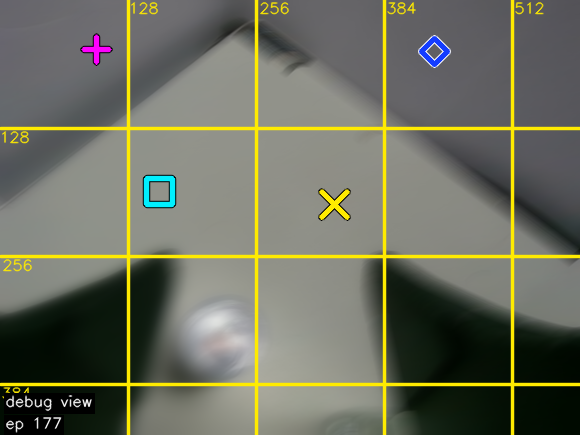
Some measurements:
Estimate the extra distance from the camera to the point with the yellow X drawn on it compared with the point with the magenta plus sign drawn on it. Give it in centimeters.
about 10.3 cm
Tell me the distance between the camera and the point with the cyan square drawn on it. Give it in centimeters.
about 40.2 cm
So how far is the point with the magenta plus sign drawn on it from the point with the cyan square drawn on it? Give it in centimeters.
about 16.3 cm
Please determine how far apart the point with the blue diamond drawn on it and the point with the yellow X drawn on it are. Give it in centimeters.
about 27.2 cm
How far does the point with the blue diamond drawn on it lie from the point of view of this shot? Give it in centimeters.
about 51.2 cm
